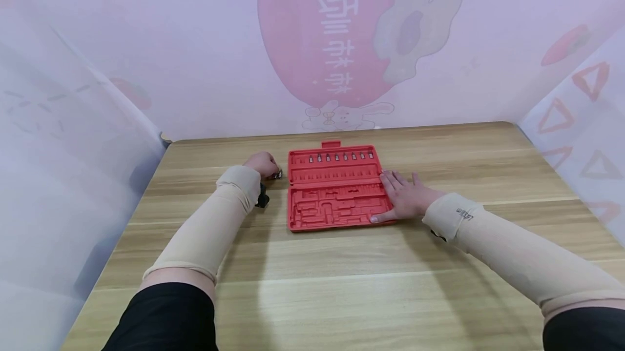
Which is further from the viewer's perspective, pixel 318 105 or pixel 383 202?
pixel 318 105

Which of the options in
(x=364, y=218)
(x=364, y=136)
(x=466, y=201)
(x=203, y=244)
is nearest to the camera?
(x=203, y=244)

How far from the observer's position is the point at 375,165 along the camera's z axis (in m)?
0.594

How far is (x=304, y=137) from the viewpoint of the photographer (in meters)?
0.702

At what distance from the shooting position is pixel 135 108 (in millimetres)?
584

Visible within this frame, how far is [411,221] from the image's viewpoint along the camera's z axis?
0.492m

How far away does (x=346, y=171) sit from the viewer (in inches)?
23.03

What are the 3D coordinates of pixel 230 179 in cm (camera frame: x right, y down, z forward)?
(-16.9, 0.7, 42.8)

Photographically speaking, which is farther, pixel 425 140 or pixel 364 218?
pixel 425 140

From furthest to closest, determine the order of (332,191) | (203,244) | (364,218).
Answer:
(332,191), (364,218), (203,244)

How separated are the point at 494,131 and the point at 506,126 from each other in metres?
0.049

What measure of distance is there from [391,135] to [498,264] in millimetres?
456

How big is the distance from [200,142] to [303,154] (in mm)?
317

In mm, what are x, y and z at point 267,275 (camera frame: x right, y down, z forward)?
(-106, 208, 443)

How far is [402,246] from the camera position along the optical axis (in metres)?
0.465

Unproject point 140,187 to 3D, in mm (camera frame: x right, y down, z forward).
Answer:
(-445, 32, 576)

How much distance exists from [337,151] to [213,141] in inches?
14.38

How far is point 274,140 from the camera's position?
2.313 feet

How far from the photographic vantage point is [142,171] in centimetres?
58.7

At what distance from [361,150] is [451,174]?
228 millimetres

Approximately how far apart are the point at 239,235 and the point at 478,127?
741 millimetres

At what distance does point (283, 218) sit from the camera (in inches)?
20.27

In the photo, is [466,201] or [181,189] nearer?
[466,201]
